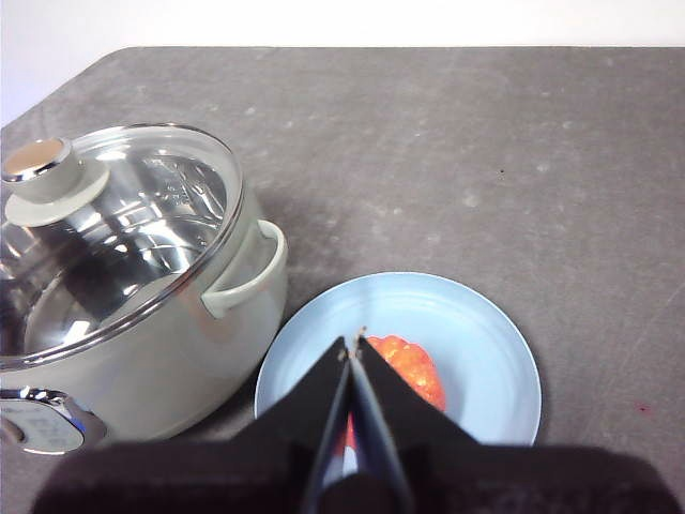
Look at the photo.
the spot at pixel column 386, row 259 observed depth: 18.0 inches
the spot at pixel column 352, row 353 / the spot at pixel column 113, row 373 distance: 8.8 inches
distance the spot at pixel column 554, row 356 to the spot at pixel column 299, row 470: 13.5 inches
